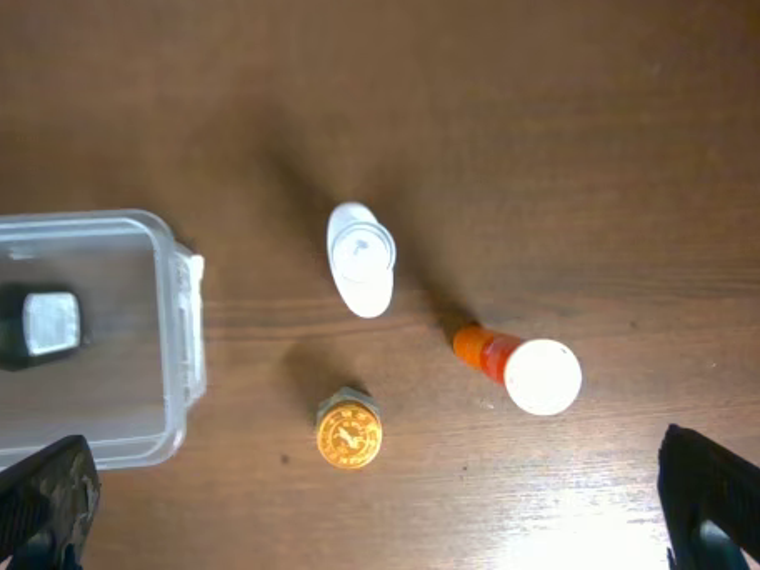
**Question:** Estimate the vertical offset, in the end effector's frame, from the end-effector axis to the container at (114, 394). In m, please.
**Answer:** down: 0.164

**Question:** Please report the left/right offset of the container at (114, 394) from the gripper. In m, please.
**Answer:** left: 0.169

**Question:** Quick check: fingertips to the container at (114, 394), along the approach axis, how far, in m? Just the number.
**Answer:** 0.232

